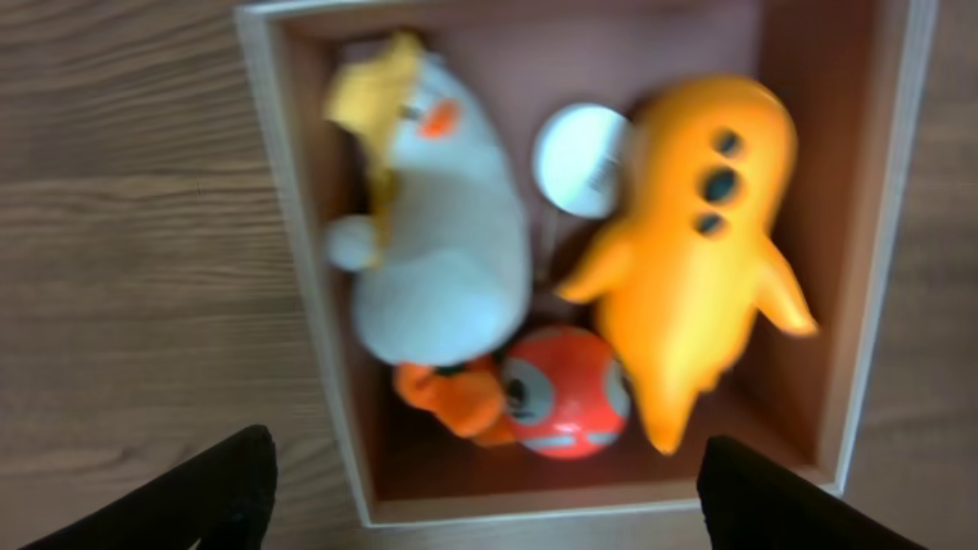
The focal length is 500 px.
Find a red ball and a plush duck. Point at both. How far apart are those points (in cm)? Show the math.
Red ball: pixel (561, 368), depth ≈ 20.3 cm
Plush duck: pixel (436, 251), depth ≈ 18.8 cm
Difference in the image plane ≈ 6.8 cm
Depth difference = 20.3 − 18.8 = 1.5 cm
Straight-line distance = √(difference in the image plane² + depth difference²) = √(6.8² + 1.5²) = 7.0 cm
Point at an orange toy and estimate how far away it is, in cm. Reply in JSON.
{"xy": [683, 268], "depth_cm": 18.8}
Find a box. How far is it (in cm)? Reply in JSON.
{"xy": [541, 54], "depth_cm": 22.4}
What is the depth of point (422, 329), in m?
0.187
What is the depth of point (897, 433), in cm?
29.2
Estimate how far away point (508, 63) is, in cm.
22.6
